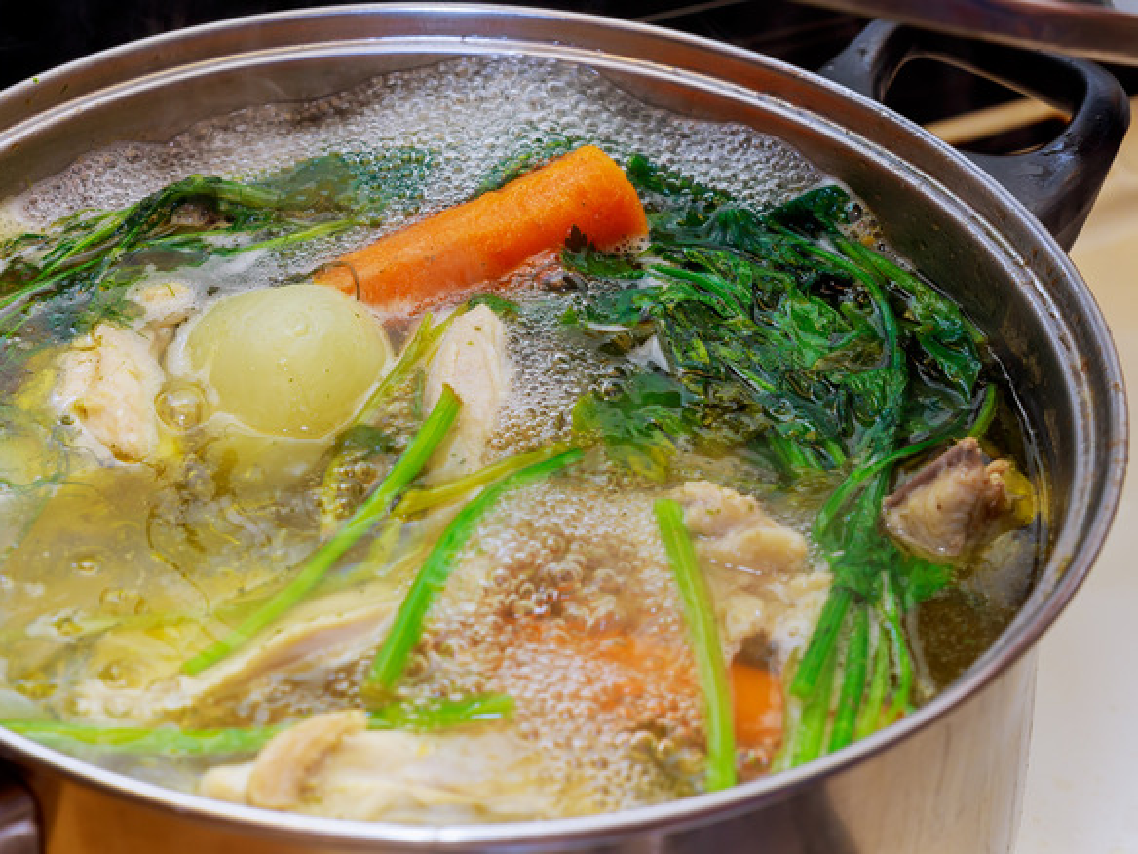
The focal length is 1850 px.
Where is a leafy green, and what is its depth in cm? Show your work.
Location: (790, 392)
Opposite edges: (644, 158), (907, 691)
Size in the image = sqrt((907 - 644)^2 + (691 - 158)^2) = 594 px
True size ≈ 12.6 cm
Depth = focal length * true size / size in the image = 1850 * 12.6 / 594 = 39.2 cm
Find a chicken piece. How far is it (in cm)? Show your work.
Location: (386, 775)
Opposite edges: (211, 771), (554, 798)
Size in the image = sqrt((554 - 211)^2 + (798 - 771)^2) = 344 px
True size ≈ 5.8 cm
Depth = focal length * true size / size in the image = 1850 * 5.8 / 344 = 31.2 cm
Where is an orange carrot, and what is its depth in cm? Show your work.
Location: (493, 232)
Opposite edges: (322, 283), (630, 182)
Size in the image = sqrt((630 - 322)^2 + (283 - 182)^2) = 324 px
True size ≈ 7.3 cm
Depth = focal length * true size / size in the image = 1850 * 7.3 / 324 = 41.7 cm
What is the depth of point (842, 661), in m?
0.336
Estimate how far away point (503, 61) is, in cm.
44.4
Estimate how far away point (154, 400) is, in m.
0.382
